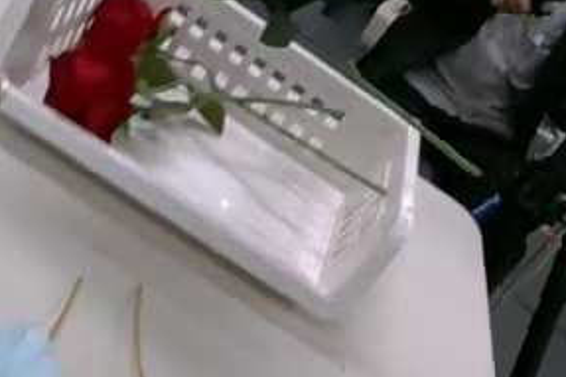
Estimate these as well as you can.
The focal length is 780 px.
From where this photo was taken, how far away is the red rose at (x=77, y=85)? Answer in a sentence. The red rose at (x=77, y=85) sits 62 cm from the camera.
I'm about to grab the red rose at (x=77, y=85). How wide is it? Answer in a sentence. The true width of the red rose at (x=77, y=85) is 7 cm.
